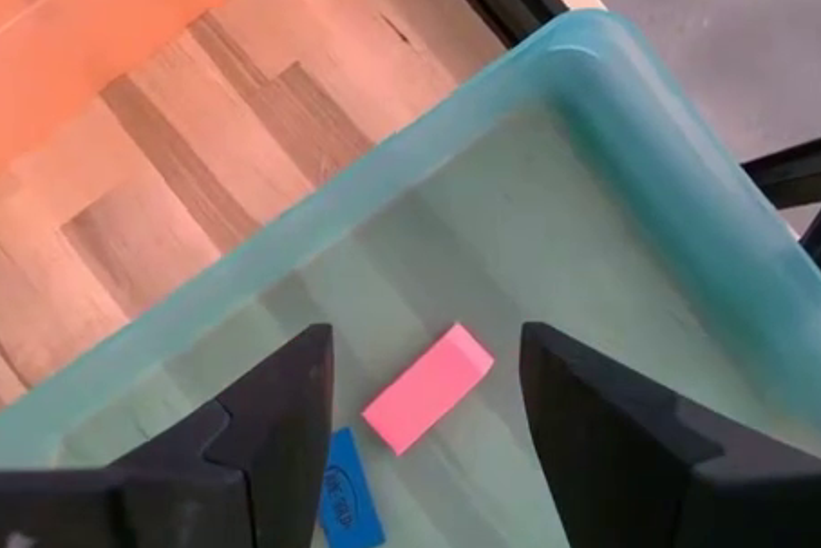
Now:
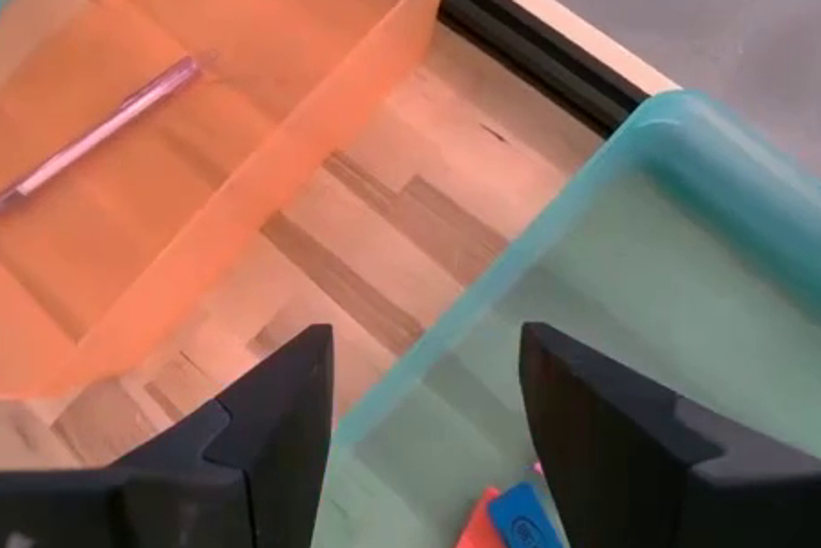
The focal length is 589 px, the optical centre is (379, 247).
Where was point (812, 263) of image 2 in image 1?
[701, 242]
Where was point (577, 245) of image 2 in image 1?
[462, 177]
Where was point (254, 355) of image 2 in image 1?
[68, 240]
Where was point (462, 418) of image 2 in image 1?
hidden
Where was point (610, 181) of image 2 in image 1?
[513, 112]
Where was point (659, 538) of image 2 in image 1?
on the gripper
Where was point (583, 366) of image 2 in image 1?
on the gripper
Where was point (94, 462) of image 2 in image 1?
out of view
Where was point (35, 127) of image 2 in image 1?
out of view
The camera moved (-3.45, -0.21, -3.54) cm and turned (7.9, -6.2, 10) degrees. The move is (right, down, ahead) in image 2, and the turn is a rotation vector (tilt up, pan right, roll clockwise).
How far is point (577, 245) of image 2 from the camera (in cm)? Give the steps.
Same point in image 1: (462, 177)
Lens distortion: small
Without the rotation = (462, 177) rotated by (-7.9, 6.2, -10) degrees = (520, 239)
Shift in x = 520 − 577 = -57 px
Pixels from centre = 520 − 379 = 141 px
Depth = (focal length × move right − pixels from centre × move ahead) ÷ shift = (589 × (-3.45) − 141 × (-3.54)) ÷ (-57) = (-2032.05 − (-499.14)) ÷ (-57) = -1532.91 ÷ (-57) = 26.9 cm
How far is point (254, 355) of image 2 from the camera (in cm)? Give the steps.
Same point in image 1: (68, 240)
Lens distortion: small
Without the rotation = (68, 240) rotated by (-7.9, 6.2, -10) degrees = (152, 367)
Shift in x = 152 − 254 = -102 px
Pixels from centre = 152 − 379 = -227 px
Depth = (focal length × move right − pixels from centre × move ahead) ÷ shift = (589 × (-3.45) − (-227) × (-3.54)) ÷ (-102) = (-2032.05 − 803.58) ÷ (-102) = -2835.63 ÷ (-102) = 27.8 cm
